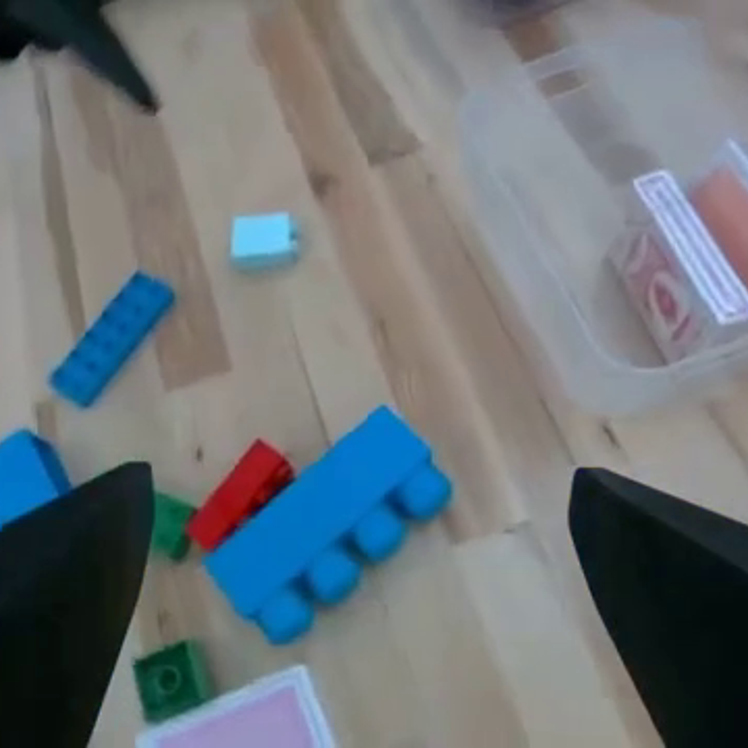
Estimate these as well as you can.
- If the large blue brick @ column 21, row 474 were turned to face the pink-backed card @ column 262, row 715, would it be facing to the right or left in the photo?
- Right
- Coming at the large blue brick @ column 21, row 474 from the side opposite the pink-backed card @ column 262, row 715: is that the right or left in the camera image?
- Left
